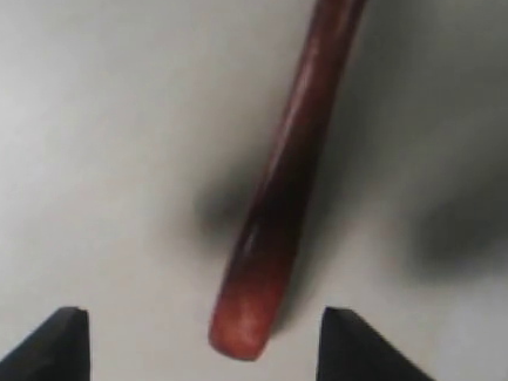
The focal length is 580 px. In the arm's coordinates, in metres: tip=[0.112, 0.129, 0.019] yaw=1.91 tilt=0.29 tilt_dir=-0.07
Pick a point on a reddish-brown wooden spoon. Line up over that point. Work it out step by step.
Reddish-brown wooden spoon: pixel (259, 271)
Spot straight below the gripper: (215, 295)
Gap right in the picture: about 0.009 m
Gap up in the picture: about 0.011 m
Picture right, in the arm's axes = (cos(yaw), sin(yaw)) = (cos(1.91), sin(1.91)) = (-0.333, 0.943)
Picture up, in the arm's axes = (-sin(yaw), cos(yaw)) = (-0.943, -0.333)
Move = gap right * picture right + gap up * picture up = 0.009 * (-0.333, 0.943) + 0.011 * (-0.943, -0.333) = (-0.013, 0.005) m
New position = tip + move = (0.112, 0.129) + (-0.013, 0.005) = (0.099, 0.134) m
Distance to move = sqrt((-0.013)^2 + 0.005^2) = 0.014 m
Already lined up (within 0.02 m)? 0.014 < 0.02, so yes
